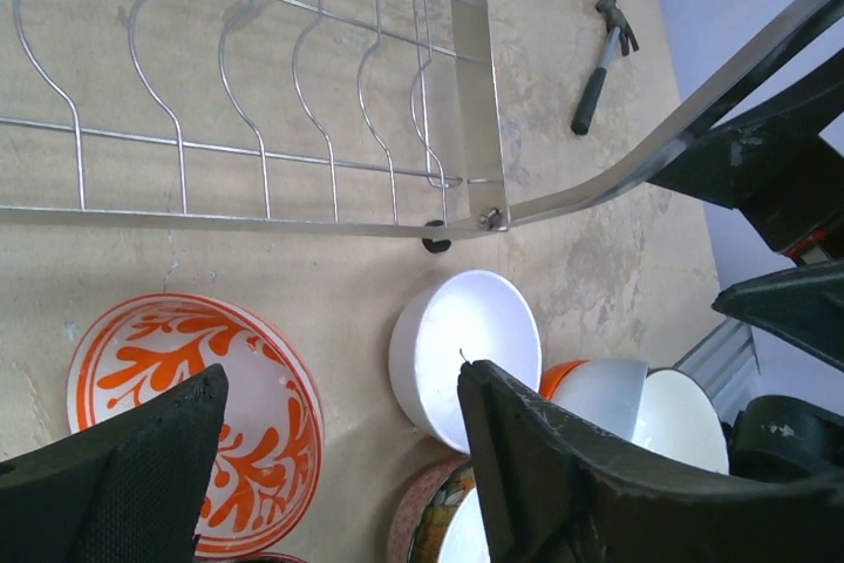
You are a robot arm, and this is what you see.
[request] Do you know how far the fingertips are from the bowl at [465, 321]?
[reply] 8.5 inches
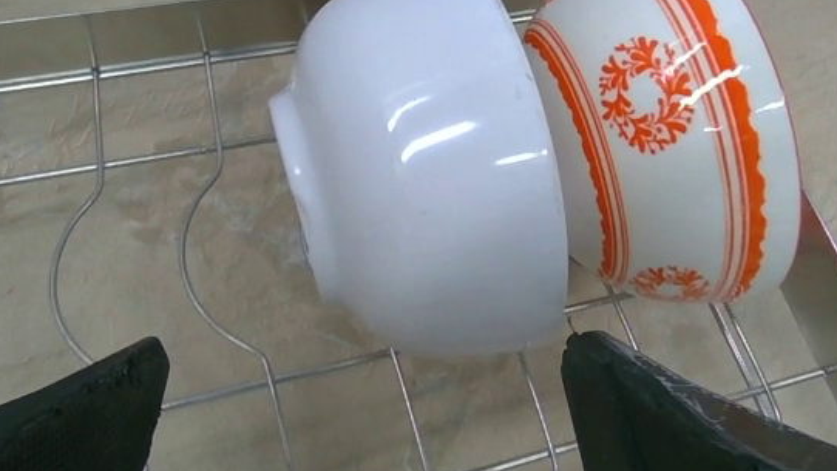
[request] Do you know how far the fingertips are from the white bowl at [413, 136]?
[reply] 1.9 inches
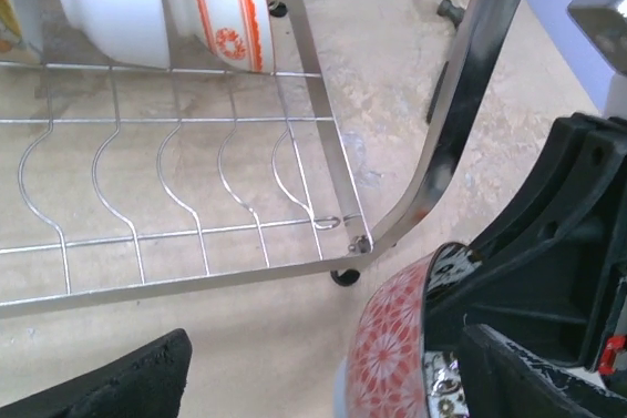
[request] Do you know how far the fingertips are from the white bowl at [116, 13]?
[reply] 9.3 inches
